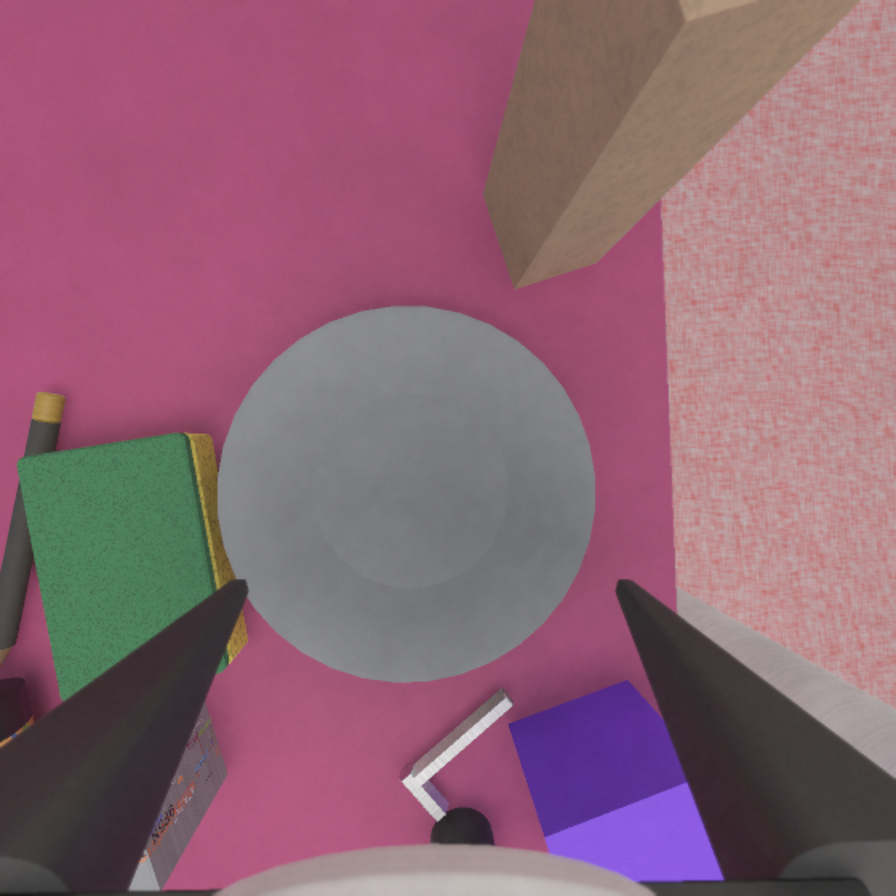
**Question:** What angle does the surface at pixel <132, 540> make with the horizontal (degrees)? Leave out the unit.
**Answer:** 0

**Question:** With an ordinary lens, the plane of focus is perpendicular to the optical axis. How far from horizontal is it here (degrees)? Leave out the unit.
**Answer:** 4

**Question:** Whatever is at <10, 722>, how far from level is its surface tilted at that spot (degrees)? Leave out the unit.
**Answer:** 88

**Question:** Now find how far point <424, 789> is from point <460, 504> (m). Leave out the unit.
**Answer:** 0.132

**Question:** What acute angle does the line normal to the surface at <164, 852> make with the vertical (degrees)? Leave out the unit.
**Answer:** 90

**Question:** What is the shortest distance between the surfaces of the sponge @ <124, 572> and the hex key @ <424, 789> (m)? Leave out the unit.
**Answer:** 0.095

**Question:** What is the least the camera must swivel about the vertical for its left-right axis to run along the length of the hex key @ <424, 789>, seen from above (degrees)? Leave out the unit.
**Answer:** 40

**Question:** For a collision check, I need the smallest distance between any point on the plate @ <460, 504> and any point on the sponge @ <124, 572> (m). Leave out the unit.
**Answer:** 0.005

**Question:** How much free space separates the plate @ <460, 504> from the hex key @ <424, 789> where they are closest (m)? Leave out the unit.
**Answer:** 0.028

